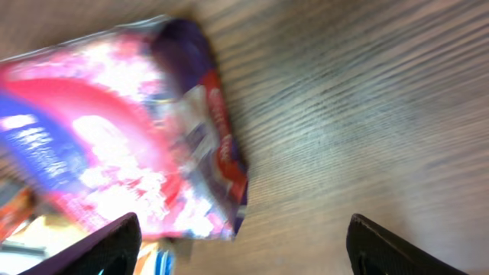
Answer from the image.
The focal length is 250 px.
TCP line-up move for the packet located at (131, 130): 4.9cm to the left and 2.8cm up
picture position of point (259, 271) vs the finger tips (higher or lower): lower
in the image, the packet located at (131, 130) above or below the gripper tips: above
